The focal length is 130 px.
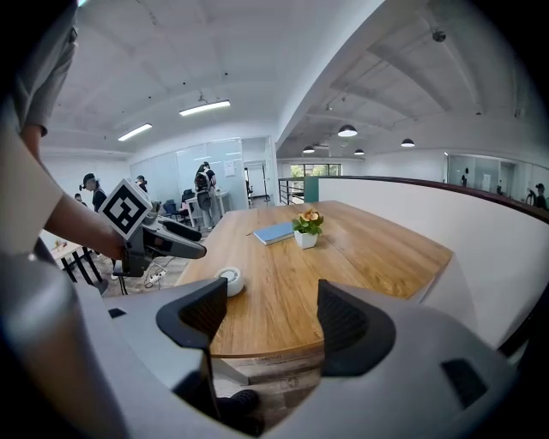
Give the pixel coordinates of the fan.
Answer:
(230, 279)

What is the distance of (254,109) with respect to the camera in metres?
3.243

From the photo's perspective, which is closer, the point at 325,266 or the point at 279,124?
the point at 325,266

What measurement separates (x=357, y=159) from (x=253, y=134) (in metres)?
5.076

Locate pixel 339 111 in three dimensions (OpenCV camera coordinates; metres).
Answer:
(2.216, -3.677, 3.517)

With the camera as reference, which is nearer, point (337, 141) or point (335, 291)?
point (335, 291)

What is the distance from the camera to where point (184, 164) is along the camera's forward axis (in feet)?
11.601

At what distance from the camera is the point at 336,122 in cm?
415.5

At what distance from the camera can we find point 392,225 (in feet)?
1.804

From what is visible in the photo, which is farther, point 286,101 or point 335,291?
point 286,101

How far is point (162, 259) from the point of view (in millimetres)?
1696

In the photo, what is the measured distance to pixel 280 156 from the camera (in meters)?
5.295

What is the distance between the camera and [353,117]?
12.154ft

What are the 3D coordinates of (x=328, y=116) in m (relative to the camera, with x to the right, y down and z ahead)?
(1.907, -3.684, 3.833)

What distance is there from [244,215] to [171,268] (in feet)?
5.130

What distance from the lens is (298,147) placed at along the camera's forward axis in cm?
527.7

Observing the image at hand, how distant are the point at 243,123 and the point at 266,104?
95.5 cm

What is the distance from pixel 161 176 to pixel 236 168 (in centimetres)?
267.3
